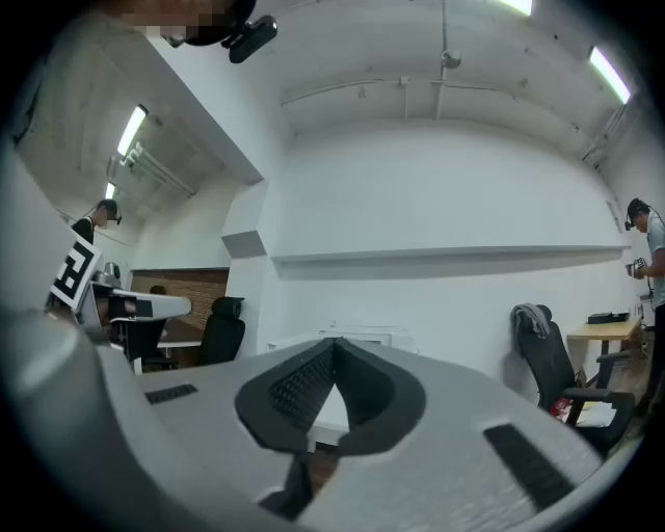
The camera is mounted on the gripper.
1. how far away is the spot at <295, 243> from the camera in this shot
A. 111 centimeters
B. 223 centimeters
A
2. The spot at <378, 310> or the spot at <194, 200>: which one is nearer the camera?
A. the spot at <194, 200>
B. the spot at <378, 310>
B
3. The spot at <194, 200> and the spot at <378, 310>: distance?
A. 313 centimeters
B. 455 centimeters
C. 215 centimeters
A
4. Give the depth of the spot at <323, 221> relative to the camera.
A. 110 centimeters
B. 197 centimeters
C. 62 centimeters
A
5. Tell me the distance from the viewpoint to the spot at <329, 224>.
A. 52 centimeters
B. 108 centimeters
B
